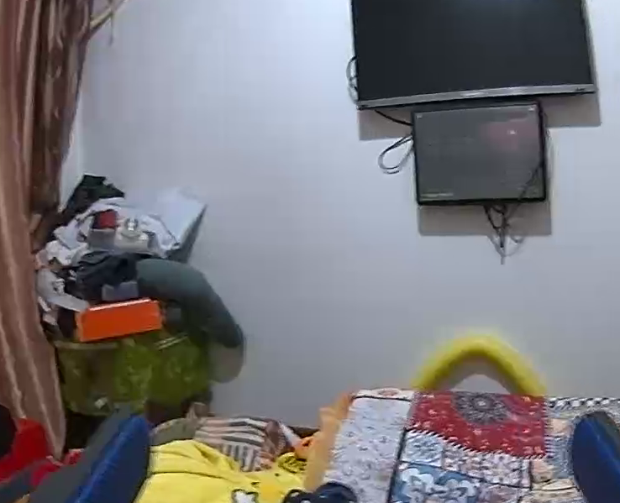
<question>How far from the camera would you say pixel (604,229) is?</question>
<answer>Roughly 4.4 feet.</answer>
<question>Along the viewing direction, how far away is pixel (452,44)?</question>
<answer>Roughly 4.7 feet.</answer>
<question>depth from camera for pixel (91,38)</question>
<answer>Roughly 6.9 feet.</answer>
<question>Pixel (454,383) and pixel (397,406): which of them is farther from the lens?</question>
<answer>Pixel (454,383).</answer>
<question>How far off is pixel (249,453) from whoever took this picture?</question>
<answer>Roughly 3.5 feet.</answer>
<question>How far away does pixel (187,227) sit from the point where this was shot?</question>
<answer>Roughly 5.9 feet.</answer>
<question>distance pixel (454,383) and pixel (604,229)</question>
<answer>Roughly 2.2 feet.</answer>
